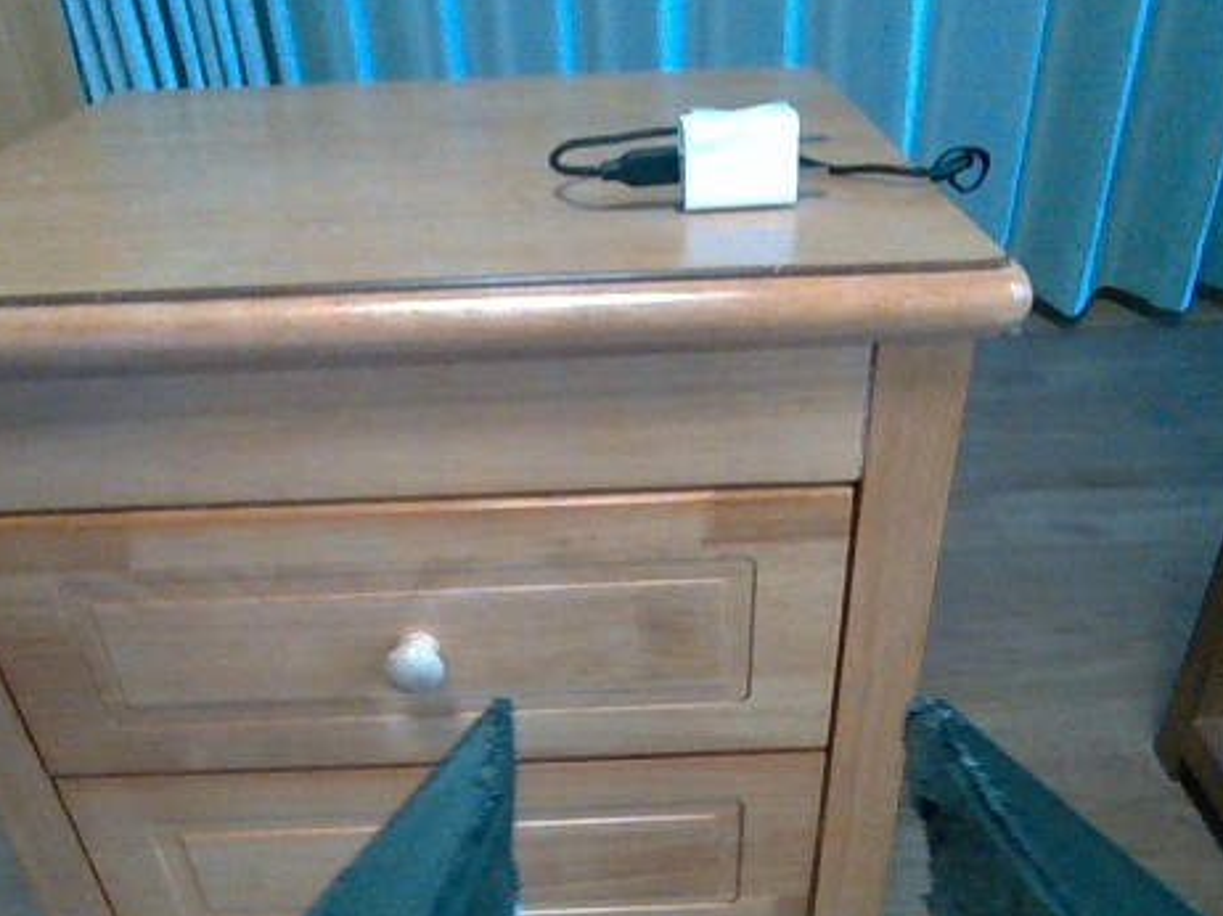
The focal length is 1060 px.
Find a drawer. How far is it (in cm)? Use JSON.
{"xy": [647, 623], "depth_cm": 45.4}
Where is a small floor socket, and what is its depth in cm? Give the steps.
Location: (734, 152)
Endpoints: (684, 160), (798, 154)
Size in the image = √((798 - 684)² + (160 - 154)²) = 114 px
Physical size ≈ 4.6 cm
Depth = focal length × physical size / size in the image = 1060 × 4.6 / 114 = 42.8 cm
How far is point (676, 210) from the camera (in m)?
0.435
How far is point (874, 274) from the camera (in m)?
0.374
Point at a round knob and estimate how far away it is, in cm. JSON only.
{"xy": [411, 663], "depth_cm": 44.8}
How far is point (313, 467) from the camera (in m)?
0.413
